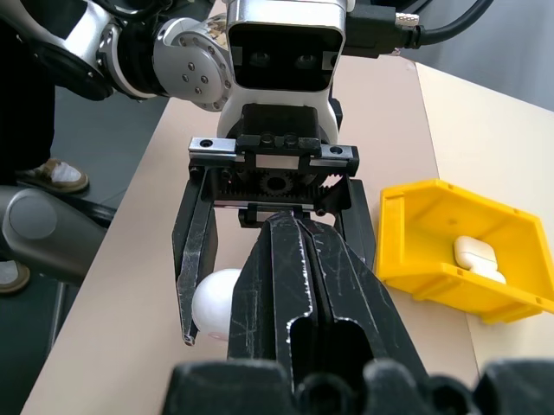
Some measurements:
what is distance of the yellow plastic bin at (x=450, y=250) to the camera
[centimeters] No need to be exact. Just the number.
38
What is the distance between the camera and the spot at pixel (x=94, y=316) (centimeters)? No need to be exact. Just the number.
27
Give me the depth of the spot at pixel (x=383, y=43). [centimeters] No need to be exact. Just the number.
13
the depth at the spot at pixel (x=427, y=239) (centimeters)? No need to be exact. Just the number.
38
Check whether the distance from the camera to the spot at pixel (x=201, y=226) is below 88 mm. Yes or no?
No.
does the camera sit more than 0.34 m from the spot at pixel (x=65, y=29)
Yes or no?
No.
